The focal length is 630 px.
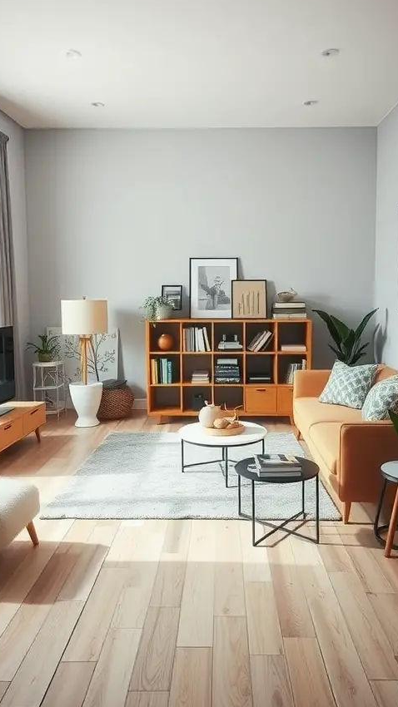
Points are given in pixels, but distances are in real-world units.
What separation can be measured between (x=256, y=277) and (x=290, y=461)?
335cm

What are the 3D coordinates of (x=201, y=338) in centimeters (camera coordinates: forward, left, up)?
(596, -3, 14)

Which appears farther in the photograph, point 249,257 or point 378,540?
point 249,257

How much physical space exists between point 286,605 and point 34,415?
3125mm

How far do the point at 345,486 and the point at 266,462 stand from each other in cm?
45

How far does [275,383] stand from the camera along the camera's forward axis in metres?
5.85

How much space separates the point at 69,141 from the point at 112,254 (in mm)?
1175

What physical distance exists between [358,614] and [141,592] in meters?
0.86

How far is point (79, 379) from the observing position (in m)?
6.42

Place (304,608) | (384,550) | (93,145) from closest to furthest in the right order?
(304,608)
(384,550)
(93,145)

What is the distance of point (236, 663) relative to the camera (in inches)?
81.6

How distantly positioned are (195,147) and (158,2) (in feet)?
8.89

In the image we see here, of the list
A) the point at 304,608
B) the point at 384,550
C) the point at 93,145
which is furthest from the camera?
the point at 93,145

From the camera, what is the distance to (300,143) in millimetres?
6087

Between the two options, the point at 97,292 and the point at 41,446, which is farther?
the point at 97,292

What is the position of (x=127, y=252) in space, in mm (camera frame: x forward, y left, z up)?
(6280, 709, 1009)

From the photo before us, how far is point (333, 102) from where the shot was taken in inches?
208

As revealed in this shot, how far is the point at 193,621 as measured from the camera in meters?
2.34

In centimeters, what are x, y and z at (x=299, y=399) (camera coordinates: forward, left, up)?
(513, -82, -38)

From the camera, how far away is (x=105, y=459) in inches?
182

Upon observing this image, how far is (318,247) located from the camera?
20.2 feet

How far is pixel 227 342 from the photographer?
595 cm

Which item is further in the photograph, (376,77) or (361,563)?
(376,77)
